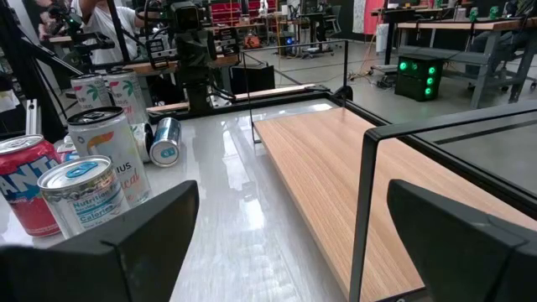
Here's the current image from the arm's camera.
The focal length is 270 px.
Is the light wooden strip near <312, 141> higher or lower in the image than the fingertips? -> The light wooden strip near <312, 141> is higher in the image.
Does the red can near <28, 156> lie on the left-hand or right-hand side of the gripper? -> The red can near <28, 156> is positioned to the gripper's left.
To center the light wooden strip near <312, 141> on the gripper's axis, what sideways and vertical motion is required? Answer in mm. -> The sideways and vertical offset from the gripper's axis to the light wooden strip near <312, 141> is 60 mm right and 85 mm down.
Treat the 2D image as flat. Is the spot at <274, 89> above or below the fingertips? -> In the 2D image, the spot at <274, 89> is above the fingertips.
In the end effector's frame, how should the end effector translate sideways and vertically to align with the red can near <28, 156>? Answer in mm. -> In the gripper frame, pointing the fingers straight at the red can near <28, 156> calls for a shift of 289 mm left and 61 mm down.
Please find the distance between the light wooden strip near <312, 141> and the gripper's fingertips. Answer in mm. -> The distance from the fingertips to the light wooden strip near <312, 141> is 338 mm.
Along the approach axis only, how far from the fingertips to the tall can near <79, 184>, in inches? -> Only counting the approach direction, the tall can near <79, 184> is forward of the fingertip plane by 3.5 in.
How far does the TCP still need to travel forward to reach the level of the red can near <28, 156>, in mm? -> Ignoring sideways offset, the red can near <28, 156> is ahead of the fingertips along the gripper's axis by 195 mm.
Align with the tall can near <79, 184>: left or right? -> For alignment with the tall can near <79, 184>, the direction of travel is left.
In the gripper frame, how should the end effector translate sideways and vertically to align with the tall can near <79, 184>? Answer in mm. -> The alignment correction needed for the tall can near <79, 184> in the gripper's frame is 156 mm left and 42 mm down.
